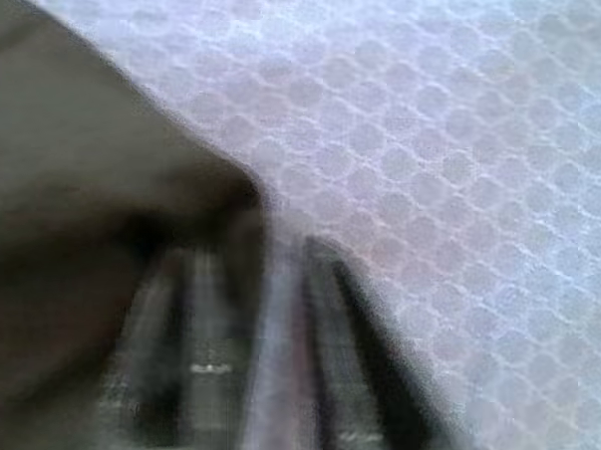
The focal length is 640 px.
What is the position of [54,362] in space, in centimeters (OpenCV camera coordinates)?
(-4.9, 2.7, 11.9)

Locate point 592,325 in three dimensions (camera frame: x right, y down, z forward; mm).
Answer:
(65, 23, 155)

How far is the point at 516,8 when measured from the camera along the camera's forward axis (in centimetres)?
15.8

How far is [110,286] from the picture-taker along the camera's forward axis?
12.4 centimetres

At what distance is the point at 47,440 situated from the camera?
11.7cm

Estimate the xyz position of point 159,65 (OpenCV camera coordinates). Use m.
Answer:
(-0.032, -0.036, 0.142)

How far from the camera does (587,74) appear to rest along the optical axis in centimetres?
16.0

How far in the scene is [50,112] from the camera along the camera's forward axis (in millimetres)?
123

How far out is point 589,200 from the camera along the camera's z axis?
15.8 cm

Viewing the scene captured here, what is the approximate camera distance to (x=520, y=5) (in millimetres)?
158

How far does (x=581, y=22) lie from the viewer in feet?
0.525

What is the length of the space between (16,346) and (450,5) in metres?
0.122

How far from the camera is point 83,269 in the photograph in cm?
12.3
